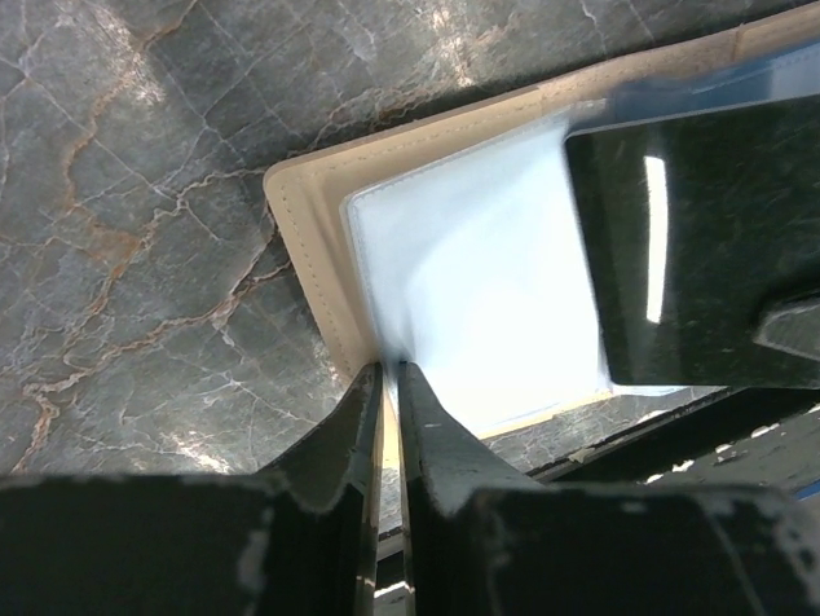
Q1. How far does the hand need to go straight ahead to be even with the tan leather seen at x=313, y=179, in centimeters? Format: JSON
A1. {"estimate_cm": 1.3}

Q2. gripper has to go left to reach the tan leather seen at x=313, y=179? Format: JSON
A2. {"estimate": true}

